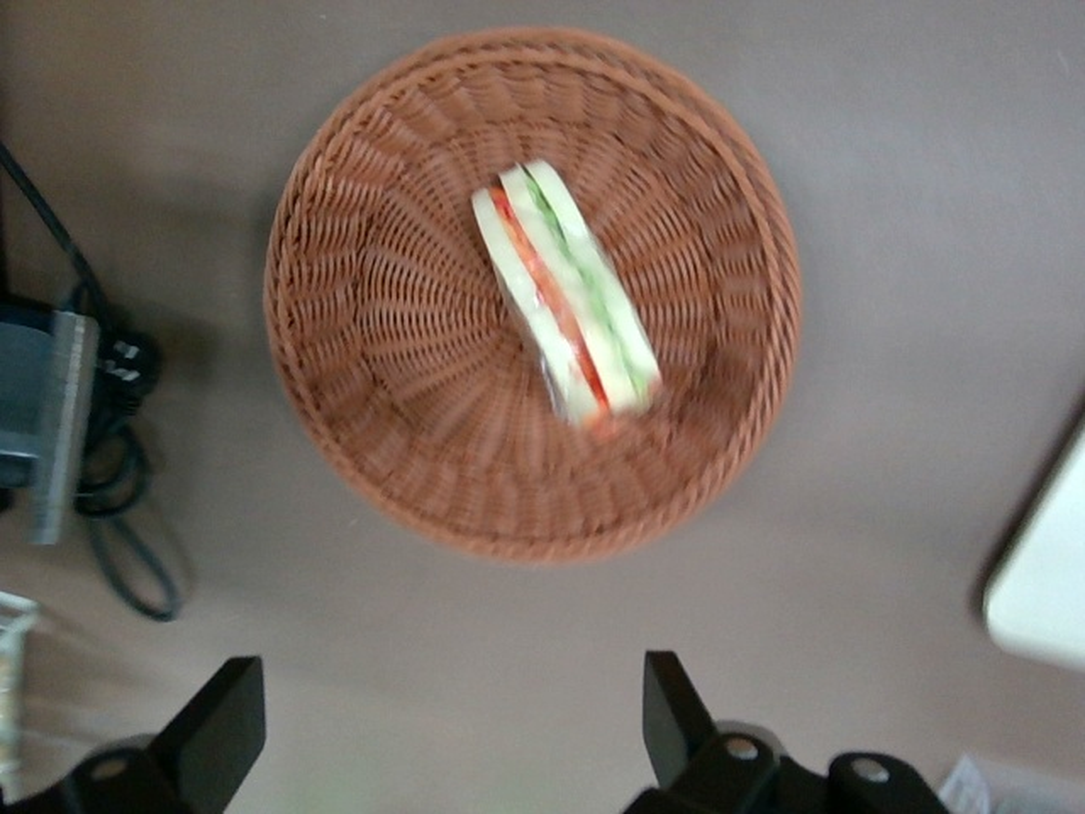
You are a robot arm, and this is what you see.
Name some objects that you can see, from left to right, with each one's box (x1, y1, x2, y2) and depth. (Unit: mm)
- brown wicker basket: [264, 29, 800, 561], 413 mm
- clear plastic package: [471, 161, 661, 427], 303 mm

